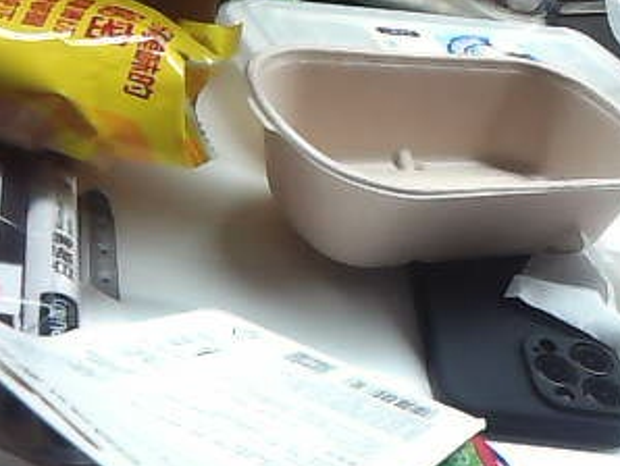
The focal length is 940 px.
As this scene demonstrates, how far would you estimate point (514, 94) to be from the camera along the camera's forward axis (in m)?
0.463

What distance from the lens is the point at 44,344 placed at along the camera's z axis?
0.872ft

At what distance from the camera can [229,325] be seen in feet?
1.077

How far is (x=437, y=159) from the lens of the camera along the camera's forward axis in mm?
465

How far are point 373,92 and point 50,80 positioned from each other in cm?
15.8

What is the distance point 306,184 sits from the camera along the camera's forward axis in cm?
35.2

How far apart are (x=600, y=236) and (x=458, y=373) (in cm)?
12.0

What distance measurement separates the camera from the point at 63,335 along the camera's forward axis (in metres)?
0.280

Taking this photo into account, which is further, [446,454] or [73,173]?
[73,173]

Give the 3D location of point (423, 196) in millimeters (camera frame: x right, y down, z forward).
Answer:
(41, -13, 341)

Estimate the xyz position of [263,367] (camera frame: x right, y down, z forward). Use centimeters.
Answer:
(-1.4, 4.2, 29.7)

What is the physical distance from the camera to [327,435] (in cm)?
25.7

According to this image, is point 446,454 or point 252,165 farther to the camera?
point 252,165

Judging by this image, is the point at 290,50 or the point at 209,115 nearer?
the point at 290,50

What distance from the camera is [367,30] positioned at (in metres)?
0.512

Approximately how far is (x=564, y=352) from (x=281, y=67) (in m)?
0.167

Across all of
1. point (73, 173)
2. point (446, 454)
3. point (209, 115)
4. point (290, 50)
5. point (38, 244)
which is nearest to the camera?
point (446, 454)

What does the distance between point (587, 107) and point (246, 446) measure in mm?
287

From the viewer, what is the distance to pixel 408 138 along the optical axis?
0.455m

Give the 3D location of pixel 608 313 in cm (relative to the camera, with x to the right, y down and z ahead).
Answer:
(12.2, 3.3, 37.3)

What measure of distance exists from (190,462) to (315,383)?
0.263ft

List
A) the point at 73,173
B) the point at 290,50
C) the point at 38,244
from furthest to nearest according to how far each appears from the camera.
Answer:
the point at 290,50
the point at 73,173
the point at 38,244

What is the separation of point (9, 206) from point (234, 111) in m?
0.173
